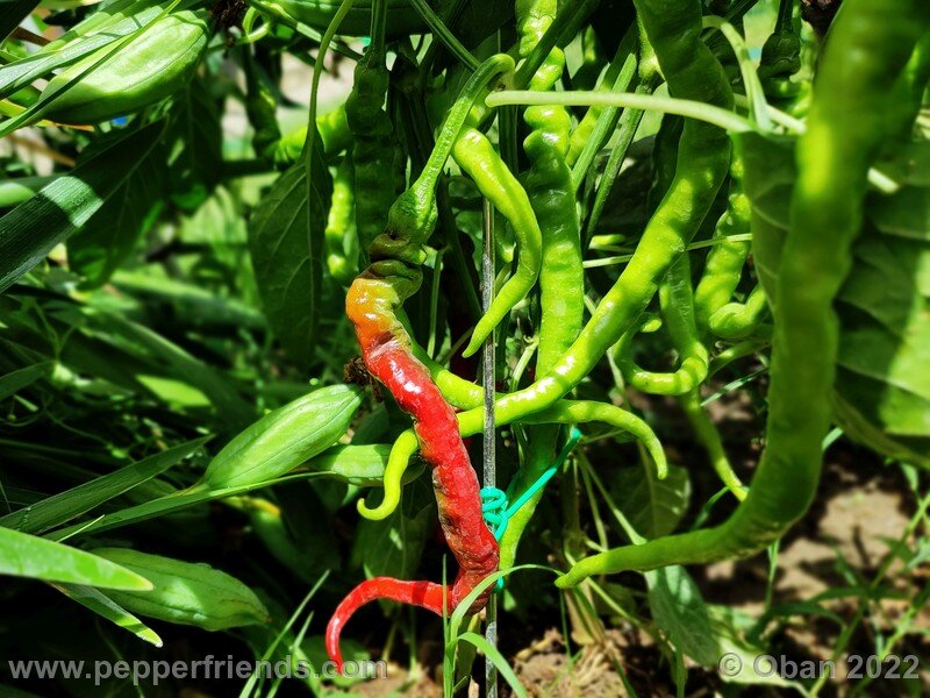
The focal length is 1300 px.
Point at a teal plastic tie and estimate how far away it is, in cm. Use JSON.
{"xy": [499, 496], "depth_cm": 43.6}
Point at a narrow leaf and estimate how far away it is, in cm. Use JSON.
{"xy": [293, 255], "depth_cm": 51.6}
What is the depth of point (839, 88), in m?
0.316
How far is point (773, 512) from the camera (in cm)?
35.8
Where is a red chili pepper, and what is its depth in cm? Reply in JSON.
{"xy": [434, 449], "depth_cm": 40.9}
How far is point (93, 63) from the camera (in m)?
0.439
